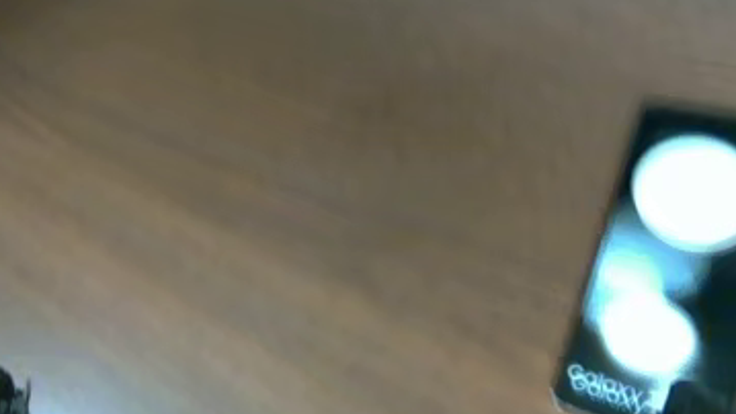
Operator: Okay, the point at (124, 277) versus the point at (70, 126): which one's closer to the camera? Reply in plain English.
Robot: Going with the point at (124, 277).
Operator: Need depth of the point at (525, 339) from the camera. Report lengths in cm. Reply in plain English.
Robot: Around 32.5 cm.
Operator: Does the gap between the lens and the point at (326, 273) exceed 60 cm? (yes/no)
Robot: No.
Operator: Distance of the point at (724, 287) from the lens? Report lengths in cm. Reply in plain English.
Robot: It's about 30.3 cm away.
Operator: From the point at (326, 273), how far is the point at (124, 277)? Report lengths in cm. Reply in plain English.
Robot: About 13.6 cm apart.
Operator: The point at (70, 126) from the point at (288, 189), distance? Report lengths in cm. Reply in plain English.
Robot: 20.4 cm or so.
